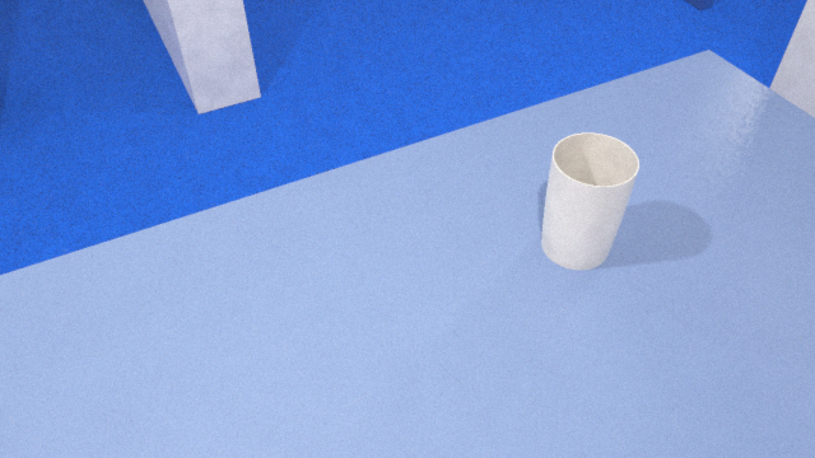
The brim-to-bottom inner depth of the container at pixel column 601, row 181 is 95 mm.
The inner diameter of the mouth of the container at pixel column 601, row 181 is 64 mm.
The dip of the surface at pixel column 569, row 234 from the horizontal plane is 87°.
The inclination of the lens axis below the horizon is 45°.
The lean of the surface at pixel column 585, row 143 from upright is 0°.
